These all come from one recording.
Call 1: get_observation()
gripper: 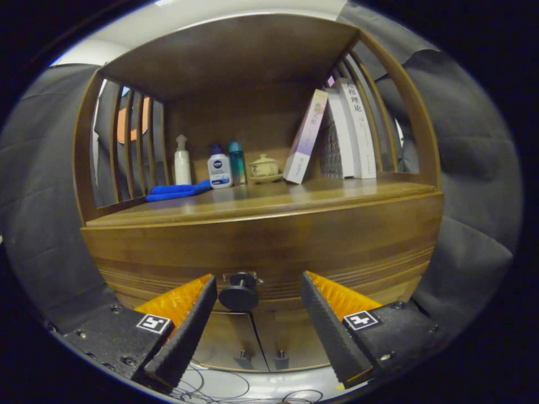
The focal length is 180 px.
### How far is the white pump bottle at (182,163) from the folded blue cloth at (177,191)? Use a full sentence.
The real-world distance between the white pump bottle at (182,163) and the folded blue cloth at (177,191) is approximately 13.4 cm.

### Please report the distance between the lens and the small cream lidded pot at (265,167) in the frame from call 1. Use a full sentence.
The estimated depth of the small cream lidded pot at (265,167) in the frame from call 1 from the camera is 43.4 cm.

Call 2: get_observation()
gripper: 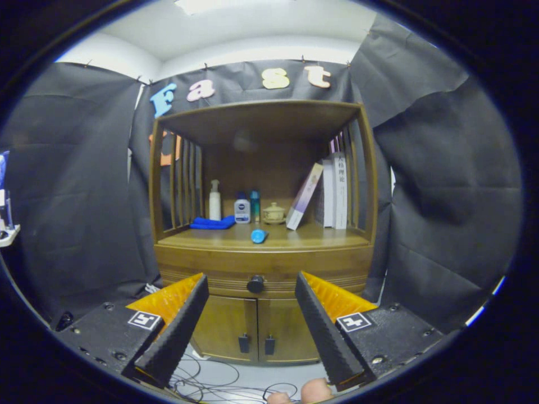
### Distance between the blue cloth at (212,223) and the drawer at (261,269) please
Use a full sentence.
The distance separating the blue cloth at (212,223) and the drawer at (261,269) is roughly 29.8 cm.

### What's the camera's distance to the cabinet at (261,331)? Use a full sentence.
The camera sees the cabinet at (261,331) at a depth of 37.8 cm.

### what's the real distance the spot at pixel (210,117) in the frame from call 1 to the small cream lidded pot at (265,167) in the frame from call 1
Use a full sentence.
The segment joining the spot at pixel (210,117) in the frame from call 1 and the small cream lidded pot at (265,167) in the frame from call 1 has a length of 27.0 cm.

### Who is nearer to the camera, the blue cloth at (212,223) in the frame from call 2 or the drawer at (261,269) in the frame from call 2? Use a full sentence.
Depth-wise, of the blue cloth at (212,223) in the frame from call 2 and the drawer at (261,269) in the frame from call 2, the nearer is the drawer.

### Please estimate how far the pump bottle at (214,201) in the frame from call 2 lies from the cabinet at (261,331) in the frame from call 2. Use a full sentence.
A string stretched from the pump bottle at (214,201) in the frame from call 2 to the cabinet at (261,331) in the frame from call 2 would measure 56.6 cm.

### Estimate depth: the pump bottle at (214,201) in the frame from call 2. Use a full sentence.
As far as I can tell, the pump bottle at (214,201) in the frame from call 2 is 69.6 cm from the camera.

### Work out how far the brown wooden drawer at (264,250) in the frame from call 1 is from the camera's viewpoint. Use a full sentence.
The photo places the brown wooden drawer at (264,250) in the frame from call 1 at a depth of 16.9 cm.

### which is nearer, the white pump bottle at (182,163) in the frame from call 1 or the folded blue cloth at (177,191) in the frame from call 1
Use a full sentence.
In the depth comparison of the white pump bottle at (182,163) in the frame from call 1 and the folded blue cloth at (177,191) in the frame from call 1, the closer one is the folded blue cloth.

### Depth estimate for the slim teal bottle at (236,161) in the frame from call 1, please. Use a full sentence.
The distance between the lens and the slim teal bottle at (236,161) in the frame from call 1 is 48.9 cm.

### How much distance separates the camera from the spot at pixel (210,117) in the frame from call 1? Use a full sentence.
Along the camera's viewing axis, the spot at pixel (210,117) in the frame from call 1 is 47.9 cm out.

